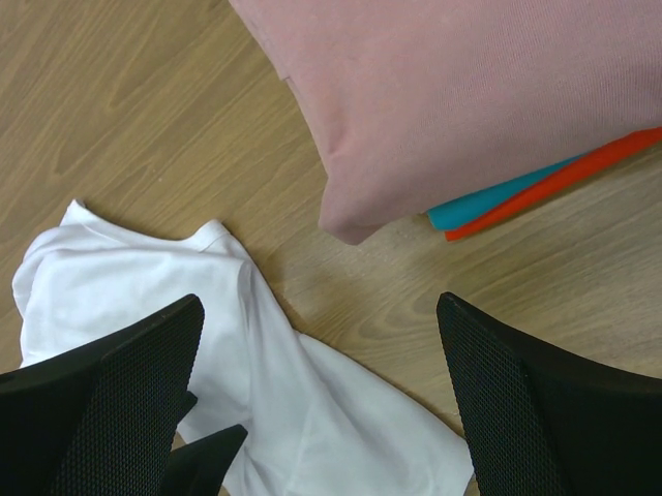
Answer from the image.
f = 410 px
Suppose the picture were reflected as in a mirror. Where would the gripper sit relative to the thin blue tee @ (468, 209), left or right?
Right
Which half of the photo, right or left, would you crop off to keep the thin blue tee @ (468, 209)?
Left
In the unaltered camera image, is the red-orange tee @ (564, 174) to the left or right of the gripper?
Right
